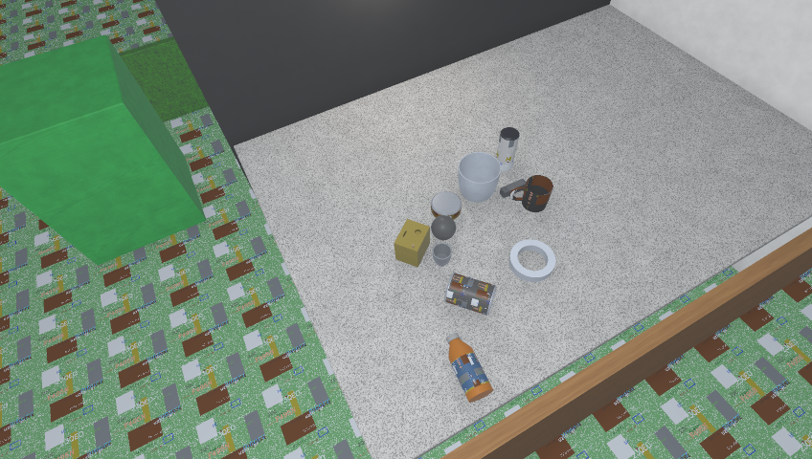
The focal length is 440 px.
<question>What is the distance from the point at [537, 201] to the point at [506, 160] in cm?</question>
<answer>Approximately 17 cm.</answer>
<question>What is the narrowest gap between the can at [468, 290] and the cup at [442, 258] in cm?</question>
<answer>Approximately 4 cm.</answer>
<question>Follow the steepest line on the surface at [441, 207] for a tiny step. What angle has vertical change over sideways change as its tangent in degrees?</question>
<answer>Approximately 2°.</answer>
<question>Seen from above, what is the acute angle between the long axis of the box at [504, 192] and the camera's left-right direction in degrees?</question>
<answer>Approximately 26°.</answer>
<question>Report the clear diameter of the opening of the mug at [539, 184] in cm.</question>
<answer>Approximately 7 cm.</answer>
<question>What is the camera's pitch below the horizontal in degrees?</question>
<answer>Approximately 55°.</answer>
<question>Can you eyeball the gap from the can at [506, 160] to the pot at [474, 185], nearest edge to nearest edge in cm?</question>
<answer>Approximately 4 cm.</answer>
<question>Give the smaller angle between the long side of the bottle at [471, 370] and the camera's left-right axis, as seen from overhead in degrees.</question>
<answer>Approximately 68°.</answer>
